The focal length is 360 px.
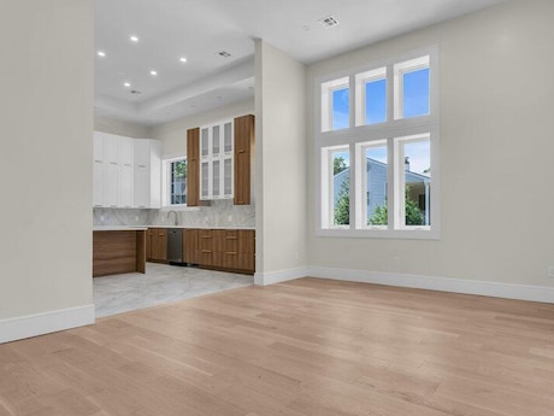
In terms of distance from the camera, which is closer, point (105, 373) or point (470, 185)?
point (105, 373)

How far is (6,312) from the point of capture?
2897 millimetres

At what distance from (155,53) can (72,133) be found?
10.4 feet

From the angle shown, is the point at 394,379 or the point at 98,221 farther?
the point at 98,221

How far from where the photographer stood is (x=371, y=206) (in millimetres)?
5438

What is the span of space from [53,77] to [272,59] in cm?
313

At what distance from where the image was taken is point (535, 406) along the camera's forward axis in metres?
1.68

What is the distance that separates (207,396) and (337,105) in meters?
5.05

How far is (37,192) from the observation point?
3073 millimetres

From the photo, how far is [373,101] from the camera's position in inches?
216

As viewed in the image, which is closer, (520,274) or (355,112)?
(520,274)

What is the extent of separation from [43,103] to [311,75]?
13.2ft

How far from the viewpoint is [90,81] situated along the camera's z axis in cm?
343

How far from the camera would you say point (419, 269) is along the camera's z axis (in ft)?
15.5

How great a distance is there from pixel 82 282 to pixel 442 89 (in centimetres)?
465

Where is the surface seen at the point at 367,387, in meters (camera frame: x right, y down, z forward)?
(0.51, 1.00, 1.95)

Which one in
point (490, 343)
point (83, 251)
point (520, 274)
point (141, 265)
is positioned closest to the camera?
point (490, 343)

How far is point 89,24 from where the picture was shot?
11.2 ft

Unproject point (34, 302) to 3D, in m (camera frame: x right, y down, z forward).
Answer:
(-1.95, 0.76, 3.03)

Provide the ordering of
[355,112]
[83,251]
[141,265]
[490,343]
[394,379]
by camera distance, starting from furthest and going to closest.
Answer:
[141,265] → [355,112] → [83,251] → [490,343] → [394,379]

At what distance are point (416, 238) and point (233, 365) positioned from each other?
333cm

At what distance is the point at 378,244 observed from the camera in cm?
513

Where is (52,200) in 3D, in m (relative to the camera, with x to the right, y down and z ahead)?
(-1.87, -0.06, 3.15)
